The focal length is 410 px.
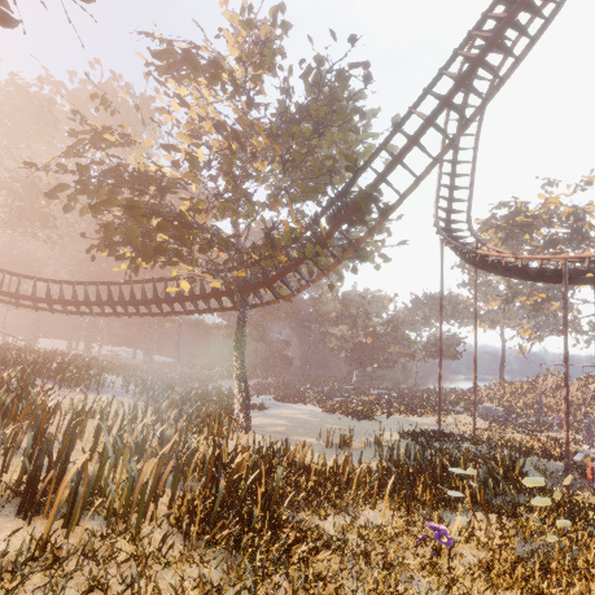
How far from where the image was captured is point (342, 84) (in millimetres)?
19210

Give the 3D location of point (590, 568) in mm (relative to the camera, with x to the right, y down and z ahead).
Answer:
(5658, 5232, 7622)

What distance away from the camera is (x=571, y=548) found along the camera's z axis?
8606mm

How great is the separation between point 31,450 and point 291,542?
4.62 m

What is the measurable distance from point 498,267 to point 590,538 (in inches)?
510

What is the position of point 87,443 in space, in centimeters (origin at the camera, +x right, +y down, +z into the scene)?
(-552, 389, 1091)

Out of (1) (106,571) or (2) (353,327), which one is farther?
(2) (353,327)

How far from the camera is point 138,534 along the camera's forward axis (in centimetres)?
572

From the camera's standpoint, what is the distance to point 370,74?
19057mm

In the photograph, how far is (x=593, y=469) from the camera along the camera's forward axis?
1910 centimetres

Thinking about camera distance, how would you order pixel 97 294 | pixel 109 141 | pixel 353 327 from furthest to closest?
1. pixel 353 327
2. pixel 97 294
3. pixel 109 141

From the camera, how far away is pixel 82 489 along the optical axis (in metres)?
5.77

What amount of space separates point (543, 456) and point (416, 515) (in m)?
15.5

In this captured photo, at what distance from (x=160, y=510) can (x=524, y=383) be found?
60170 millimetres

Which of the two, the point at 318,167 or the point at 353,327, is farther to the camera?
the point at 353,327

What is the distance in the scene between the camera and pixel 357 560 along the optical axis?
271 inches

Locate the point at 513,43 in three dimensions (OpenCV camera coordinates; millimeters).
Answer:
(11708, -13641, 22745)

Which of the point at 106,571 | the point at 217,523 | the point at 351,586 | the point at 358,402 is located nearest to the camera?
the point at 106,571

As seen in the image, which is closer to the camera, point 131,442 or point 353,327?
point 131,442

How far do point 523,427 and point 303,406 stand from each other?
65.3 ft

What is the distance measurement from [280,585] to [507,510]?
29.7 ft

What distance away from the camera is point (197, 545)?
19.3 feet

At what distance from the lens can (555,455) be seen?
67.3 ft
